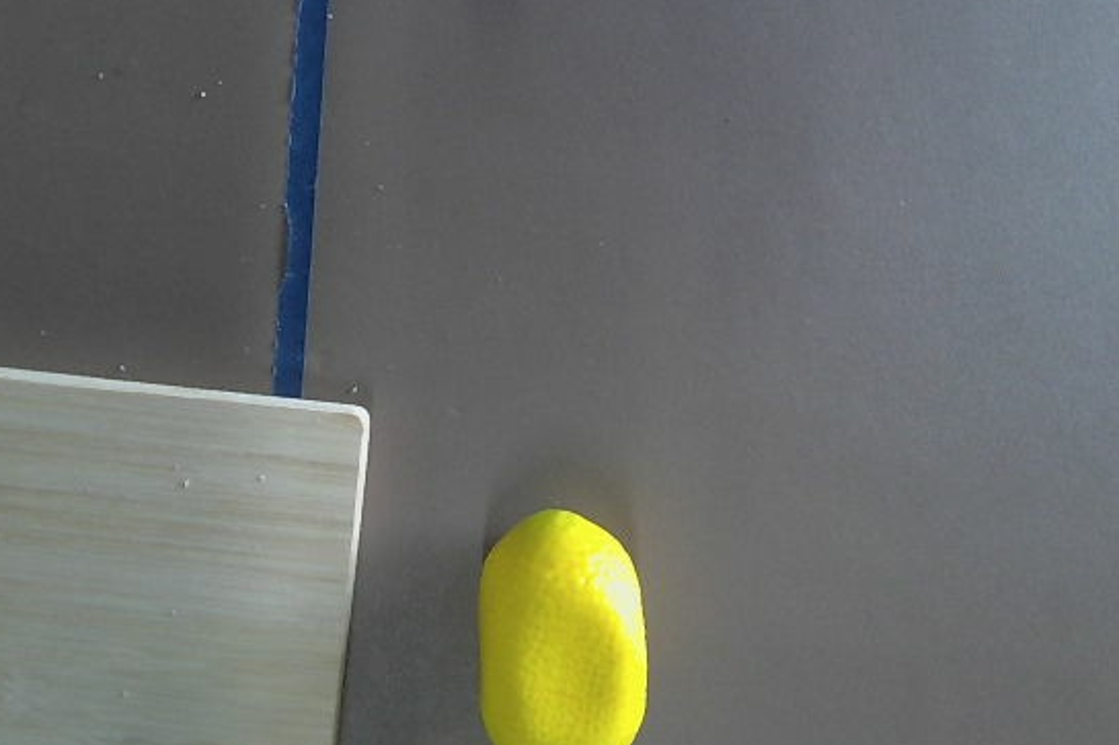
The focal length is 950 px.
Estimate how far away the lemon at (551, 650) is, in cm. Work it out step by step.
Real span: about 5.2 cm
Edges: (481, 650), (647, 650)
Apparent span = 647 - 481 = 166 px
Distance = focal length * real span / apparent span = 950 * 5.2 / 166 = 29.8 cm
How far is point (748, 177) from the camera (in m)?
0.33
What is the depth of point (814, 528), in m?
0.33
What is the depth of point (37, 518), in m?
0.31
